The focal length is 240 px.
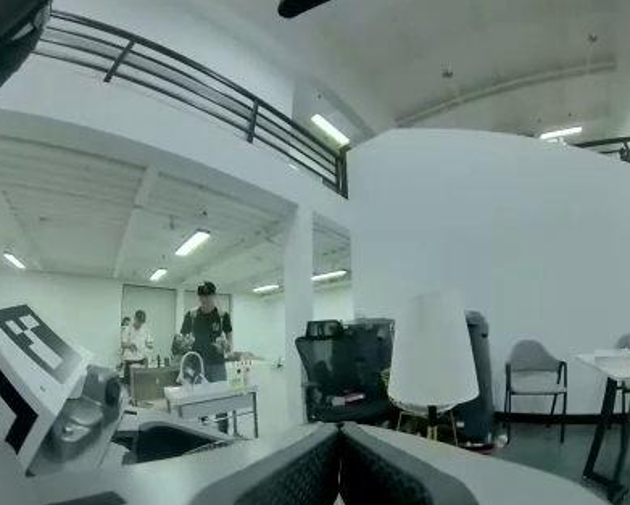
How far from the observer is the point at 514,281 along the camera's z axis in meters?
1.838

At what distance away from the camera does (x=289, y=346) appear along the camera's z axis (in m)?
2.326

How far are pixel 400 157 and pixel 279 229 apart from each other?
1910mm

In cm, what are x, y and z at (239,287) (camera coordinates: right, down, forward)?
(-185.9, 82.5, 583.5)

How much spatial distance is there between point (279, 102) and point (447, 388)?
12.545ft

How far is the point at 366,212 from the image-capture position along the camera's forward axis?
3188 millimetres

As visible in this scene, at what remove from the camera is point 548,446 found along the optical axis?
93.0cm

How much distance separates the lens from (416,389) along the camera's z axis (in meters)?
0.303

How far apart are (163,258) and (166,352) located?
2360mm

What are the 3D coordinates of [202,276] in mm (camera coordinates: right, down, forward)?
(-2616, 491, 5442)

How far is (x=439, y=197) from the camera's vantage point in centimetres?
255.2

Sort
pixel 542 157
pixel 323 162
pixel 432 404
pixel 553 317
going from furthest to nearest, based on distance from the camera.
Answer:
1. pixel 323 162
2. pixel 542 157
3. pixel 553 317
4. pixel 432 404

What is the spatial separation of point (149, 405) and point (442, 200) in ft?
15.902

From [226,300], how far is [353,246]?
4155mm

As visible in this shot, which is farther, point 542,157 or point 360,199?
point 360,199

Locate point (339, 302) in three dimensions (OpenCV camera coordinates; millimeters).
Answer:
(586, 1211, 5836)

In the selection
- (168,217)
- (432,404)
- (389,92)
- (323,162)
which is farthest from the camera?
(389,92)

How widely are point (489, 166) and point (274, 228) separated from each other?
9.345 ft

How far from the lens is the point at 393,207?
2914 millimetres

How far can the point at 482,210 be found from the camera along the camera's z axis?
86.47 inches

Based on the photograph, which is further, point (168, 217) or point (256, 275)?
point (256, 275)

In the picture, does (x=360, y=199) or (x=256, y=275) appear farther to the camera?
(x=256, y=275)

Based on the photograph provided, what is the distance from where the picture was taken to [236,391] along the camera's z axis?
1.731 meters
